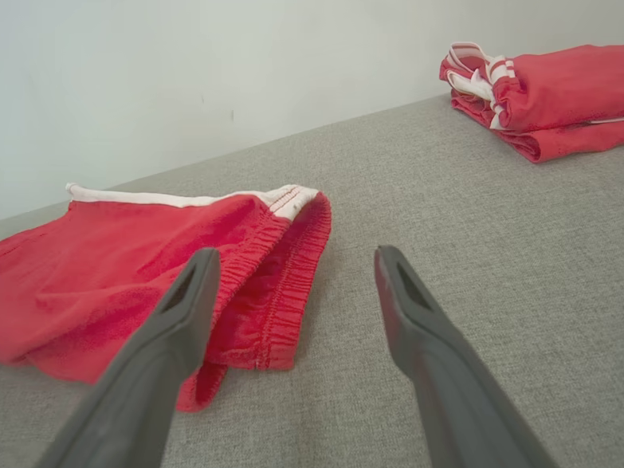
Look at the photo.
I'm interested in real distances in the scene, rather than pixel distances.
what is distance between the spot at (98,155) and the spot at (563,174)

65.8 cm

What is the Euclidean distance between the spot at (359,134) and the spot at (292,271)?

22.9 cm

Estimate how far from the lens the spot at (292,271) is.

20.7 cm

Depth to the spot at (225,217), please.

21.5 cm

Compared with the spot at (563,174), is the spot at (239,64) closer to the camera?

no

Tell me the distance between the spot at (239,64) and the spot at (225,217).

44.9 cm

